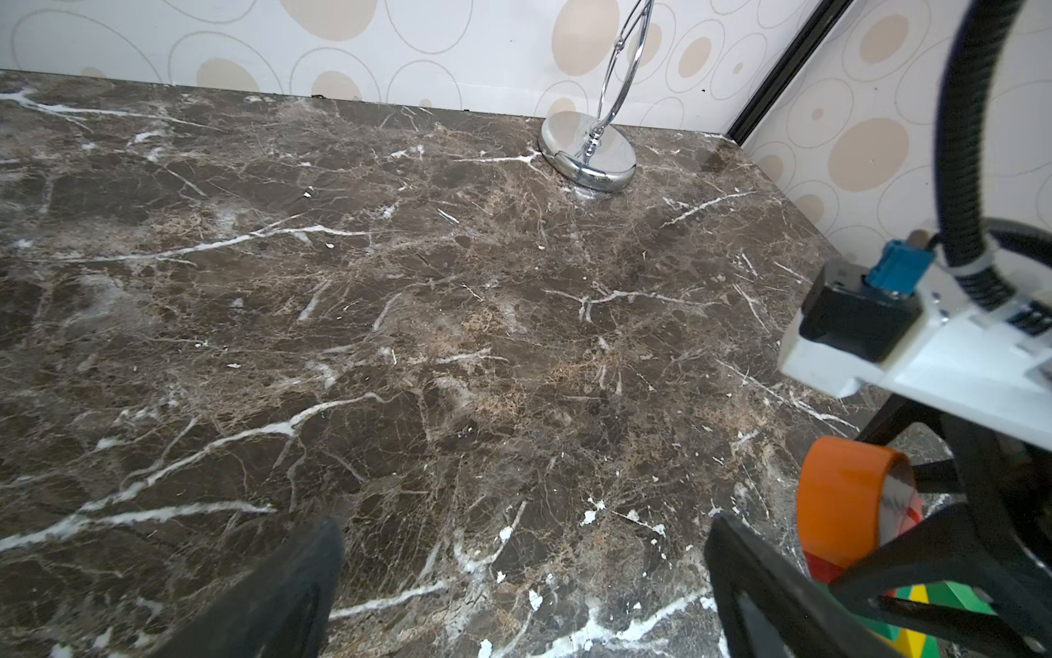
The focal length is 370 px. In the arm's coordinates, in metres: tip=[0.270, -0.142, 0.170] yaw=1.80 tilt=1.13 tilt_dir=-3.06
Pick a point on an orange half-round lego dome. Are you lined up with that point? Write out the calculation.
Orange half-round lego dome: pixel (842, 500)
Spot straight below the gripper: (442, 585)
Gap right in the image ≈ 0.173 m
Gap up in the image ≈ 0.027 m
Image right, in the arm's axes = (cos(yaw), sin(yaw)) = (cos(1.80), sin(1.80)) = (-0.227, 0.974)
Image up, in the arm's axes = (-sin(yaw), cos(yaw)) = (-0.974, -0.227)
Move = gap right * image right + gap up * image up = 0.173 * (-0.227, 0.974) + 0.027 * (-0.974, -0.227) = (-0.066, 0.162) m
Target = tip + move = (0.270, -0.142) + (-0.066, 0.162) = (0.204, 0.020) m
Distance to move = sqrt((-0.066)^2 + 0.162^2) = 0.175 m
Lined up (within 0.02 m)? 0.175 >= 0.02, so no
